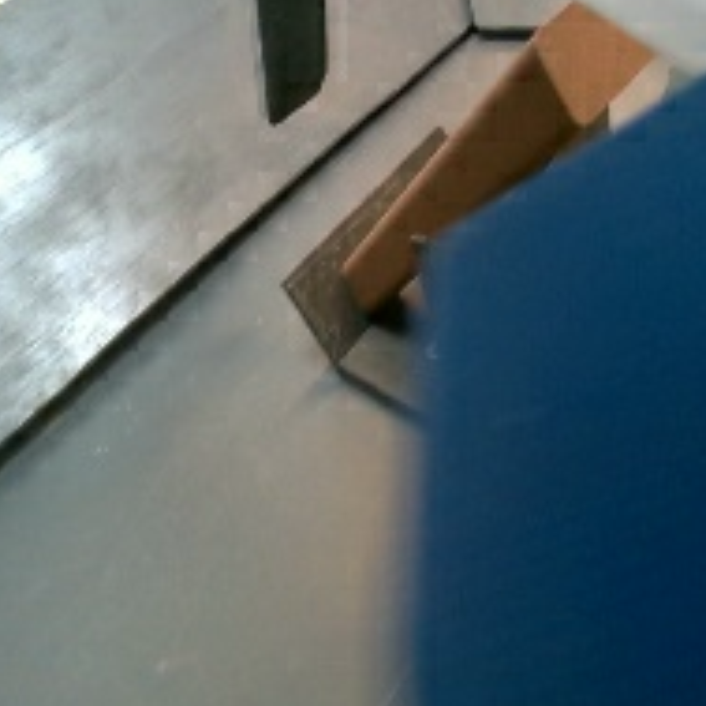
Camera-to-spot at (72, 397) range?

35.3cm.

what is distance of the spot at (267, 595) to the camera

22.2cm.

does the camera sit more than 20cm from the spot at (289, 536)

Yes.

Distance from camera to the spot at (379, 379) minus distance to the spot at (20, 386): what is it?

-7.4cm.

